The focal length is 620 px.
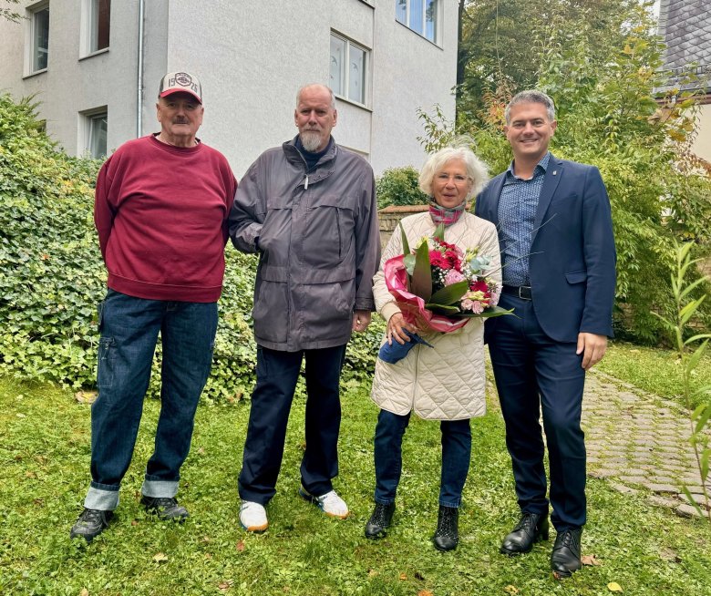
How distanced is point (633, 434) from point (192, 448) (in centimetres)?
389

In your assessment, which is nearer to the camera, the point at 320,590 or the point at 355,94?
the point at 320,590

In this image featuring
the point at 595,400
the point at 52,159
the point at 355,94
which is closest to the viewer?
the point at 595,400

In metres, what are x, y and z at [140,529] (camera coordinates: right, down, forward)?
(-1.07, 1.15, 3.11)

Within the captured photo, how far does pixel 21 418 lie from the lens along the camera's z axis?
4.36 metres

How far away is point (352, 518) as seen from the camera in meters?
3.44

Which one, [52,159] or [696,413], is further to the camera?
[52,159]

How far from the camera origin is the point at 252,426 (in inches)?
132

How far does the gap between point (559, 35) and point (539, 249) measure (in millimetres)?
10976

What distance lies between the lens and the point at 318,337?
3.21 metres

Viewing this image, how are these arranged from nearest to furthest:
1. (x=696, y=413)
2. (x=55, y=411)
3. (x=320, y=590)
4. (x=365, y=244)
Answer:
1. (x=696, y=413)
2. (x=320, y=590)
3. (x=365, y=244)
4. (x=55, y=411)

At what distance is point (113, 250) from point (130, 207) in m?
0.23

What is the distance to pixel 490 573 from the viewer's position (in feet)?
9.79

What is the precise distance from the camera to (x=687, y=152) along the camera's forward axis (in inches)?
402

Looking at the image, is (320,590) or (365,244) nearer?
(320,590)

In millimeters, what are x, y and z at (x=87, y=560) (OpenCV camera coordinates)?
(-1216, 1195, 2832)

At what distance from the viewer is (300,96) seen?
10.7 ft

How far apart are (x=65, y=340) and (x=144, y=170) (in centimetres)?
298

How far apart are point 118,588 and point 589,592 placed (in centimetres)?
210

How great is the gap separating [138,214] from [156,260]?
234 mm

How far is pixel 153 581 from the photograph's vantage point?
2719mm

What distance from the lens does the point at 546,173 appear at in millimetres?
3080

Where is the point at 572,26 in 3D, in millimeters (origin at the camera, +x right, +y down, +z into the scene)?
(4271, -5328, 12242)
